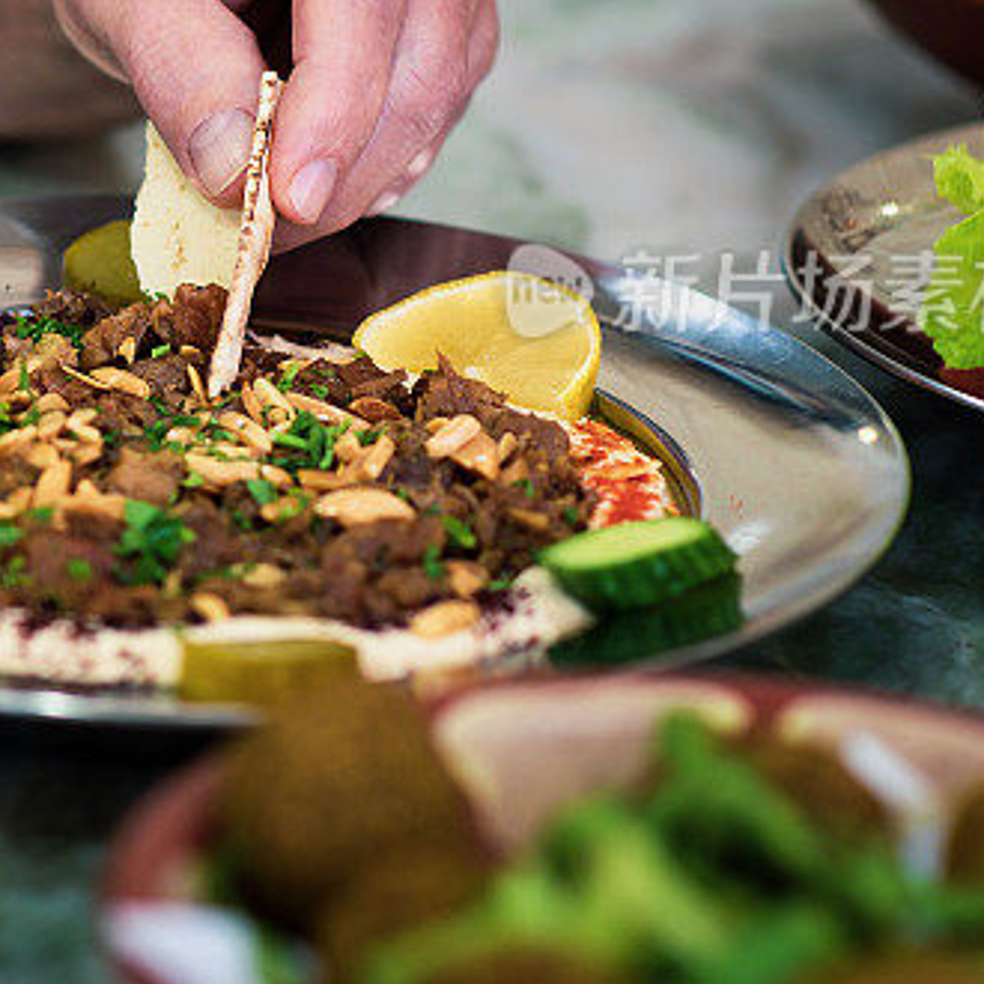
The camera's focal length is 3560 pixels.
**distance from the cooked minced meat at (168, 472) to the piece of flatbread at (248, 243)? A rough figure will do.**
Somewhere around 4 inches.

**Tell me the distance from the viewpoint to the cooked minced meat. A rough figure will do.**
Roughly 28 inches from the viewpoint.

**Give me the depth of the piece of flatbread at (248, 243). A rough figure will do.**
About 31 inches.

